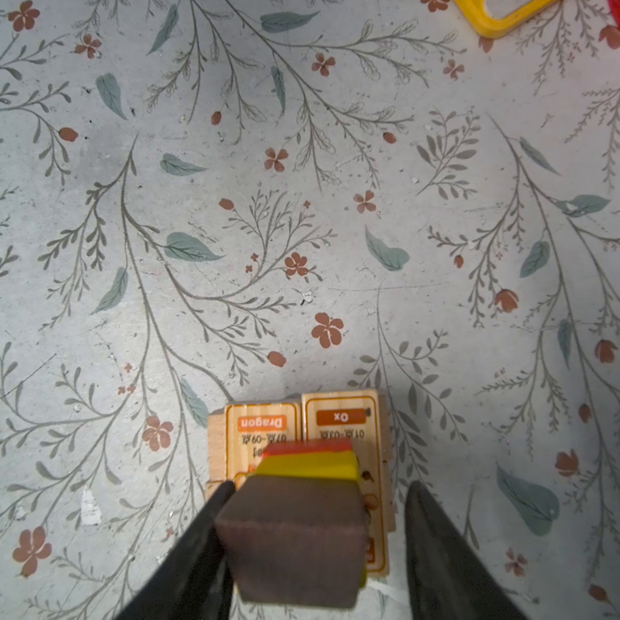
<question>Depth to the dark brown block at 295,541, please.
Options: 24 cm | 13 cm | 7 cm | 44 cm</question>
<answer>7 cm</answer>
